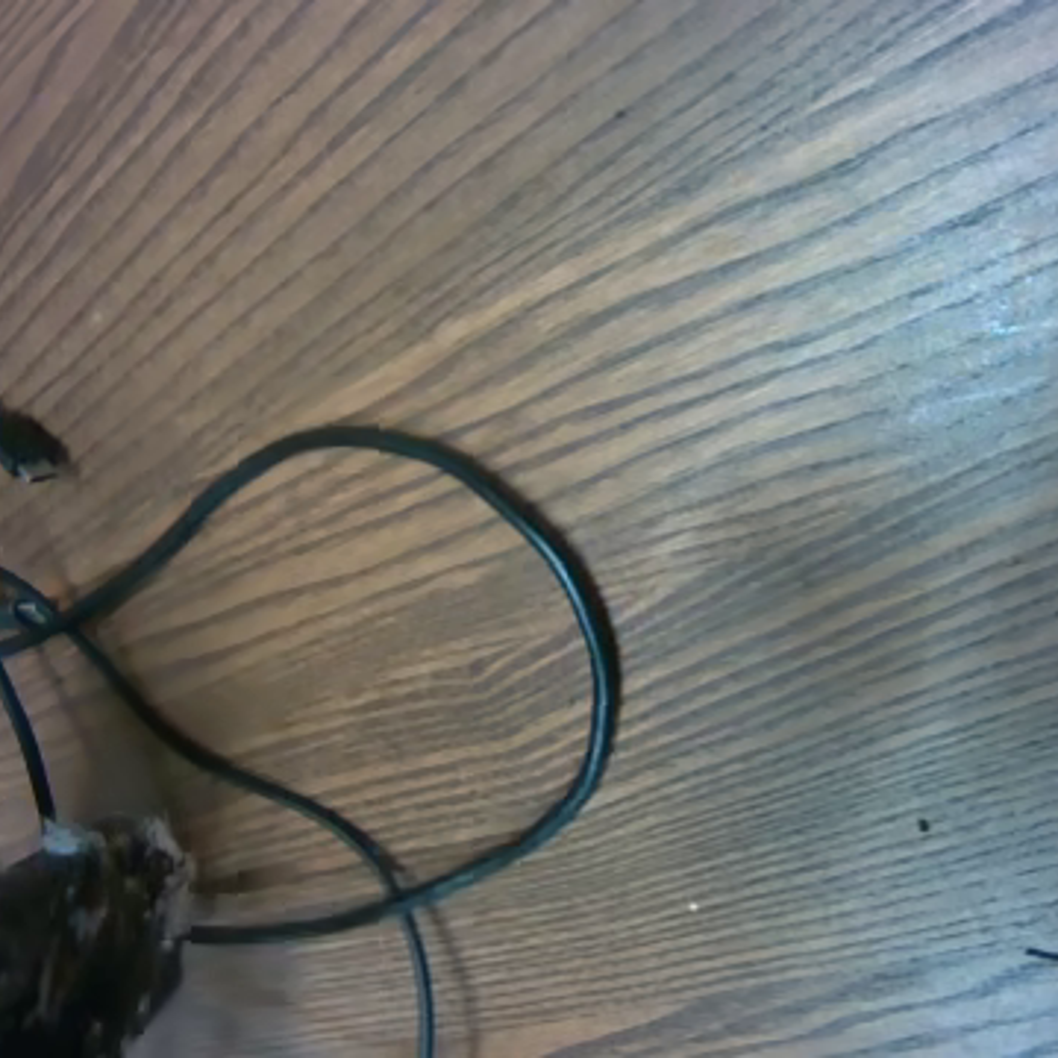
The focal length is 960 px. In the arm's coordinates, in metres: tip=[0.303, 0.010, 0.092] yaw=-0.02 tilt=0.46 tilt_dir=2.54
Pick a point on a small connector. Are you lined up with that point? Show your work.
Small connector: at (30, 454)
Where the gripper would land: (853, 614)
Gap right in the image ≈ -0.238 m
Gap up in the image ≈ 0.020 m
Image right, in the arm's axes = (cos(yaw), sin(yaw)) = (cos(-0.02), sin(-0.02)) = (1.000, -0.020)
Image up, in the arm's axes = (-sin(yaw), cos(yaw)) = (0.020, 1.000)
Move = gap right * image right + gap up * image up = -0.238 * (1.000, -0.020) + 0.020 * (0.020, 1.000) = (-0.238, 0.025) m
Goal = tip + move = (0.303, 0.010) + (-0.238, 0.025) = (0.065, 0.035) m
Distance to move = sqrt((-0.238)^2 + 0.025^2) = 0.239 m
Lined up (within 0.02 m)? 0.239 >= 0.02, so no
